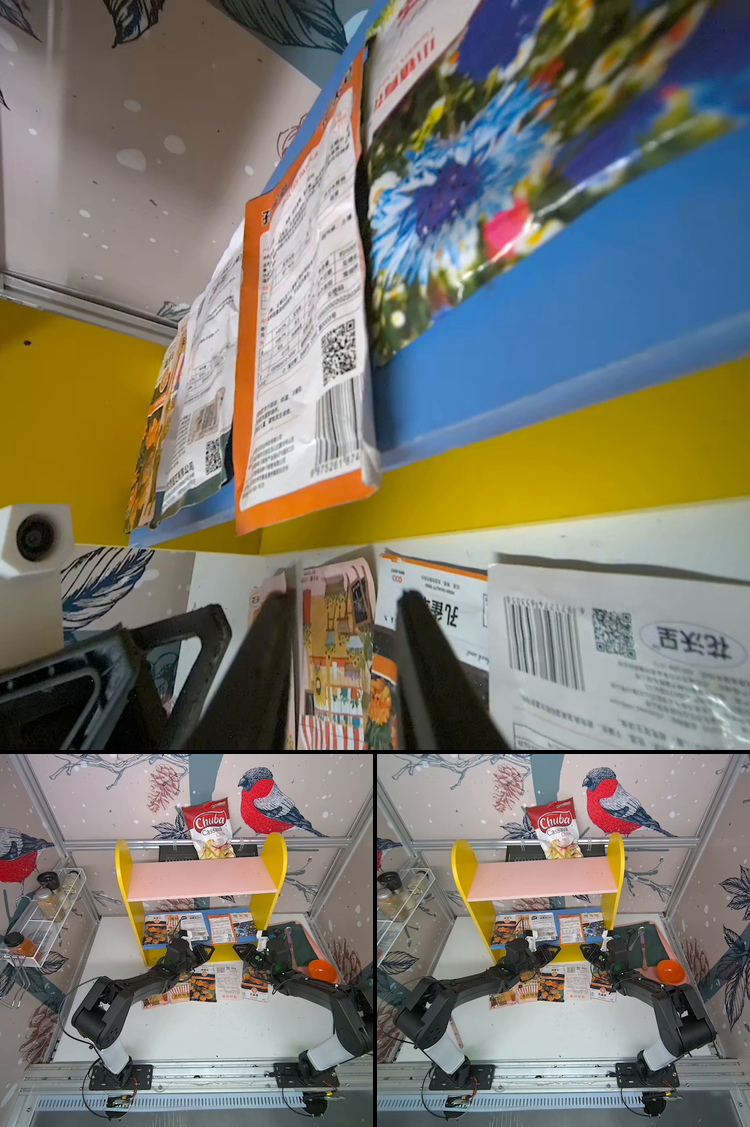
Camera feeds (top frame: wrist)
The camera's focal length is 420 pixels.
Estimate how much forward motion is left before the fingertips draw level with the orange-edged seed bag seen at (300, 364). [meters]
The gripper's remaining advance to be level with the orange-edged seed bag seen at (300, 364) is 0.069 m.
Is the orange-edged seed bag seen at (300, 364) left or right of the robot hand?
Aligning the TCP with the orange-edged seed bag seen at (300, 364) requires a shift to the left.
